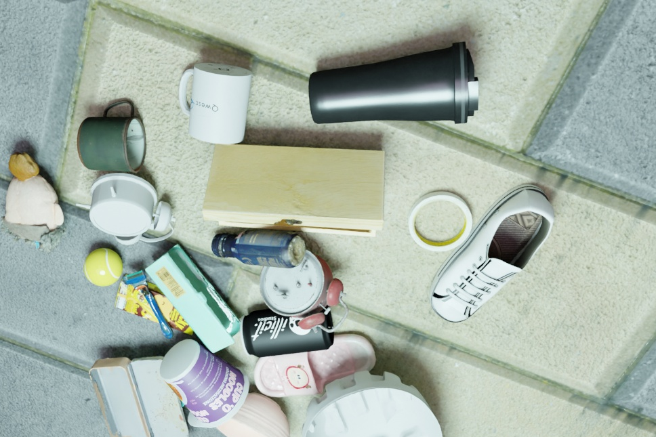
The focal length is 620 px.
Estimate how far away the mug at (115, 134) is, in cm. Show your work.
Edge pixels: (118, 99), (118, 172)
True size ≈ 11.2 cm
Apparent size = 172 − 99 = 73 px
Depth = focal length × true size ÷ apparent size = 620 × 11.2 ÷ 73 = 95.1 cm
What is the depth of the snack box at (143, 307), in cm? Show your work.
Edge pixels: (115, 301), (192, 329)
True size ≈ 14.6 cm
Apparent size = √((192 − 115)² + (329 − 301)²) = 82 px
Depth = focal length × true size ÷ apparent size = 620 × 14.6 ÷ 82 = 110.4 cm
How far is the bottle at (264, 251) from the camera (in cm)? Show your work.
Edge pixels: (211, 243), (306, 251)
True size ≈ 14.9 cm
Apparent size = √((306 − 211)² + (251 − 243)²) = 95 px
Depth = focal length × true size ÷ apparent size = 620 × 14.9 ÷ 95 = 97.2 cm
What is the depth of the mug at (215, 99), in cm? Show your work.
Edge pixels: (214, 63), (214, 144)
True size ≈ 11.9 cm
Apparent size = 144 − 63 = 81 px
Depth = focal length × true size ÷ apparent size = 620 × 11.9 ÷ 81 = 91.1 cm
